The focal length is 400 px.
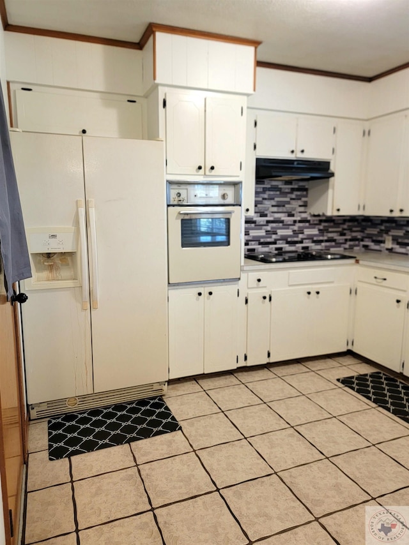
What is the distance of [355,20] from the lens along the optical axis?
255 centimetres

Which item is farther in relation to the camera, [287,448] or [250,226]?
[250,226]

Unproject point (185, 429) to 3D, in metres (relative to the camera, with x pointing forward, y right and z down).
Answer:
(2.44, -0.12, 0.97)

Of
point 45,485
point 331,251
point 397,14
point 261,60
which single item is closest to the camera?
point 45,485

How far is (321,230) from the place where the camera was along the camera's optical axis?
4.02 metres

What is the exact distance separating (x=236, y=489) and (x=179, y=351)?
4.04 feet

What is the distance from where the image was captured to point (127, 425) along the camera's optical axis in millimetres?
2482

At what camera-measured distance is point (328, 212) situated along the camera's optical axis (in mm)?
3707

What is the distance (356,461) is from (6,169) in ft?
7.38

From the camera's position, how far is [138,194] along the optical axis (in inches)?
102

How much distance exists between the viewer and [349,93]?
3.57m

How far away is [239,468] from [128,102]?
2581 millimetres

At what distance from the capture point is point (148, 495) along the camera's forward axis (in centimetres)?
189

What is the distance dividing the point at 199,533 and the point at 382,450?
118 centimetres

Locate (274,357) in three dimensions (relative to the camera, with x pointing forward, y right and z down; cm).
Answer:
(336, 60, 73)

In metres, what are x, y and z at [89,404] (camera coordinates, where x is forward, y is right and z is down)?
(2.68, -0.78, 0.89)

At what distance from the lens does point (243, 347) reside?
10.6ft

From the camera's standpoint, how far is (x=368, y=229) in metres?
4.14

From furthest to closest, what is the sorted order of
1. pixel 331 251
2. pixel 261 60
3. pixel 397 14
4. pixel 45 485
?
pixel 331 251 → pixel 261 60 → pixel 397 14 → pixel 45 485

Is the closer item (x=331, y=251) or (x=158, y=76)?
(x=158, y=76)

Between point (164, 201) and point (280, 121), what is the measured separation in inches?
54.7

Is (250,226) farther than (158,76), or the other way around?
(250,226)

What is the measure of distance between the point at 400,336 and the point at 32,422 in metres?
2.75
